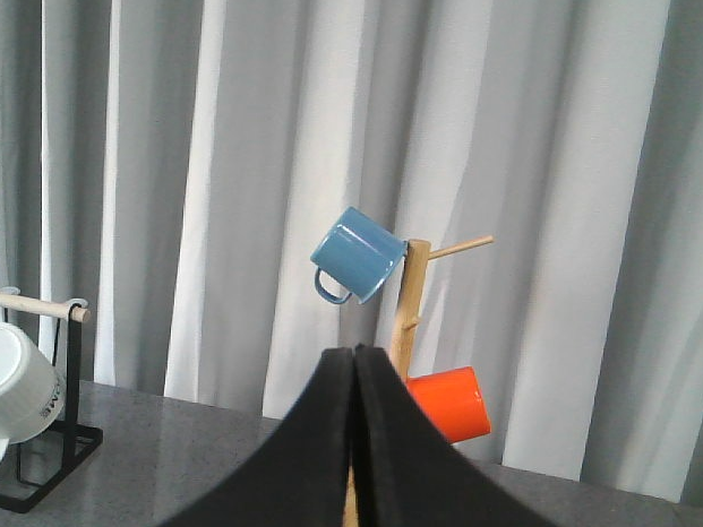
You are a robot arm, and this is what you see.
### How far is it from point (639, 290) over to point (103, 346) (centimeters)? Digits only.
67.8

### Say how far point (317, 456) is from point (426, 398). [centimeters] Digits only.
47.2

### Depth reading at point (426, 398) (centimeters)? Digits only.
52.8

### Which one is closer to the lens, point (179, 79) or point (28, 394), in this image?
point (28, 394)

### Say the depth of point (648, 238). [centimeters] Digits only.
64.4

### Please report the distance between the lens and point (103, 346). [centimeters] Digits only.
75.5

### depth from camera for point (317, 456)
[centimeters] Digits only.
7.4

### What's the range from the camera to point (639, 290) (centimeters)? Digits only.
65.2

